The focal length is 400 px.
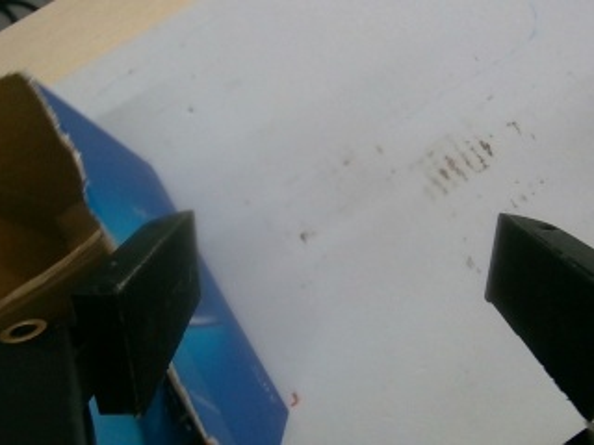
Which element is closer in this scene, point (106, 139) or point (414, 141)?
point (106, 139)

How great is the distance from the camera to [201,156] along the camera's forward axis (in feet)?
1.183

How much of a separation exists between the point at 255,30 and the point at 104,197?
0.242 meters

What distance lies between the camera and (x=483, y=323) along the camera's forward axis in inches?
13.11

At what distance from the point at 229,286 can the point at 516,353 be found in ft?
0.809

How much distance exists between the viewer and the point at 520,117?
0.354 metres

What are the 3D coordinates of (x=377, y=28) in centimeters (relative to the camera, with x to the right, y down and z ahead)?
(7.5, -18.0, 37.0)

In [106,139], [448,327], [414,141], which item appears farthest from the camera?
[414,141]

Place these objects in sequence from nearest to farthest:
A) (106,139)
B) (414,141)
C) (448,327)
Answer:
(106,139)
(448,327)
(414,141)

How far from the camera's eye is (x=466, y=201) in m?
0.346

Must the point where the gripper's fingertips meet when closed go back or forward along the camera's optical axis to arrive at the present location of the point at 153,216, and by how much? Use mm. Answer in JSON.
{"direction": "forward", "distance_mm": 162}

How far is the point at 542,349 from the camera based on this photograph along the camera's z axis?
8.3 centimetres

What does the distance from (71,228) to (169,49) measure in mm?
186

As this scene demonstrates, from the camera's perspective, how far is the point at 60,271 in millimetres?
194

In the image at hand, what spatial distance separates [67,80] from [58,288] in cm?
25.3

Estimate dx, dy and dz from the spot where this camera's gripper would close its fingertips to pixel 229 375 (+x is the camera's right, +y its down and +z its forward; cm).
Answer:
(-5.4, 8.8, 13.8)

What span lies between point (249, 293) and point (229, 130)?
0.479 ft

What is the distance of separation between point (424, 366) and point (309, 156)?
7.98 inches

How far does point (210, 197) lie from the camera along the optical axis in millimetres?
355

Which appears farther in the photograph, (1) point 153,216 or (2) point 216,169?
(2) point 216,169

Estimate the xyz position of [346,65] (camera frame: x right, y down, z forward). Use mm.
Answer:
(45, -143, 366)

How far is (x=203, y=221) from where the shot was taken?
35.3 cm

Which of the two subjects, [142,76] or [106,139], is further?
[142,76]

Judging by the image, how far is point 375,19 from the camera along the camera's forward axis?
371mm

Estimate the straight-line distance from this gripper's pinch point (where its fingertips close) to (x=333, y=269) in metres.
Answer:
0.233

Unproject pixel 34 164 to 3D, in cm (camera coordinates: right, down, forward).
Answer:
(-17.9, -4.0, 27.7)

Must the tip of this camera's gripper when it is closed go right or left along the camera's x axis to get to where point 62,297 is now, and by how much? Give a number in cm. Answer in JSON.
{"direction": "left", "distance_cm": 13.8}
